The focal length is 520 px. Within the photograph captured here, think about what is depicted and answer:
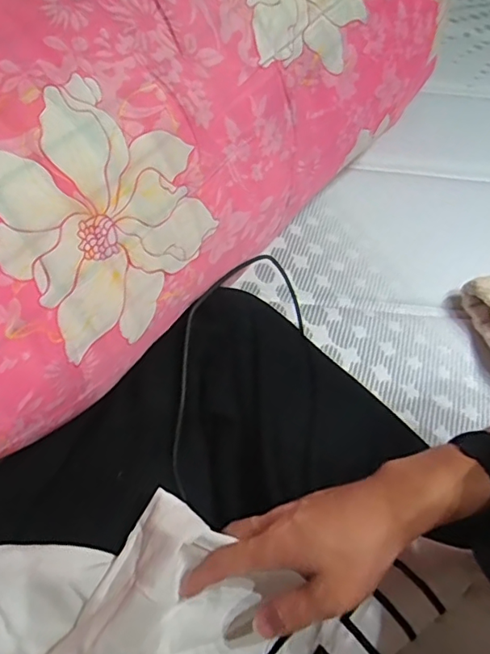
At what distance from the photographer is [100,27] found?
376 millimetres

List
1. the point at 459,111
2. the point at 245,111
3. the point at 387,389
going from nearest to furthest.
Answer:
the point at 245,111, the point at 387,389, the point at 459,111

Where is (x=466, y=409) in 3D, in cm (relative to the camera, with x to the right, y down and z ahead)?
(25.5, 9.0, 64.9)

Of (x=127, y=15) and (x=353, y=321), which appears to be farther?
(x=353, y=321)

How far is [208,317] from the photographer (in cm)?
51.1

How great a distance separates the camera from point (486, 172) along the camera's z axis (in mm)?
895

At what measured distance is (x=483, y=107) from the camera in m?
1.008

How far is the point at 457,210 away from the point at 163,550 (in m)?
0.727

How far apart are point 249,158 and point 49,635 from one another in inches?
16.25

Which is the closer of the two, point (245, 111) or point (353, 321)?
point (245, 111)

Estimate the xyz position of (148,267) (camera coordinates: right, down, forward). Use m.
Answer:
(-0.081, -0.051, 0.427)

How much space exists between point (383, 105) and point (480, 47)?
2.331 ft

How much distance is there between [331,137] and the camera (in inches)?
21.86

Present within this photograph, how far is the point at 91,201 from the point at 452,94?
2.937 ft

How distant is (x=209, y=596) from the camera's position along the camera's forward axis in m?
0.431

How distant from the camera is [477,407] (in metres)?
0.654

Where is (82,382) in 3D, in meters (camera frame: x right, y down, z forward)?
(-0.137, 0.044, 0.440)

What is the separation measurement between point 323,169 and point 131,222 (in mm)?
271

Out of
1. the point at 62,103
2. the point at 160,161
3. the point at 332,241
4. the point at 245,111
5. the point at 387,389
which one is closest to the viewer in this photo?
the point at 62,103

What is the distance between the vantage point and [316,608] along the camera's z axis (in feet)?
1.236

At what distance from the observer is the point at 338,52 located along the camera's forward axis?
20.41 inches

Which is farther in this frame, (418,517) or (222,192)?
(222,192)

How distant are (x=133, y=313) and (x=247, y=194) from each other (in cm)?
15.3
